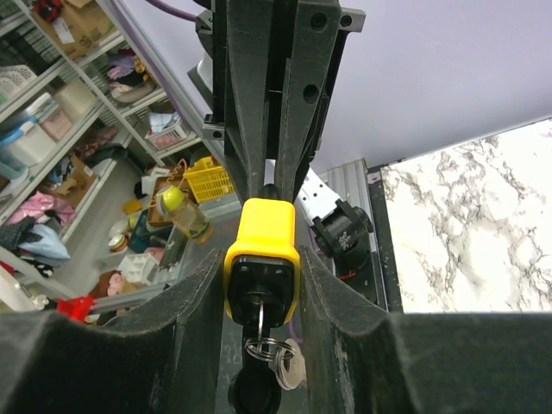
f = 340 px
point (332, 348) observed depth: 7 centimetres
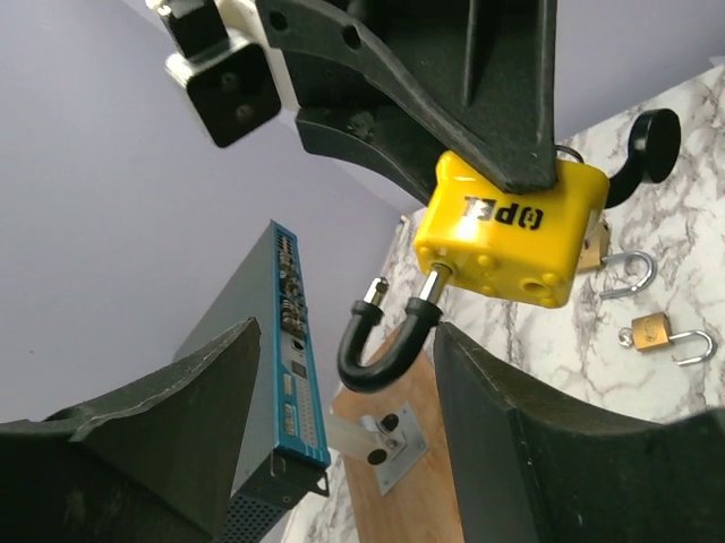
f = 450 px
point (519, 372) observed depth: 10 centimetres
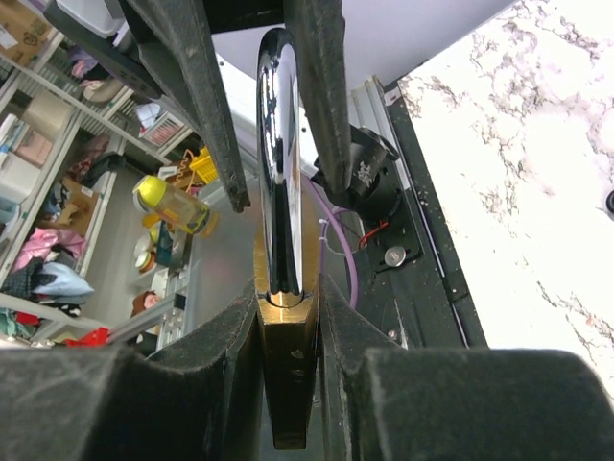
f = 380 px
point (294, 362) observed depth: 11 centimetres
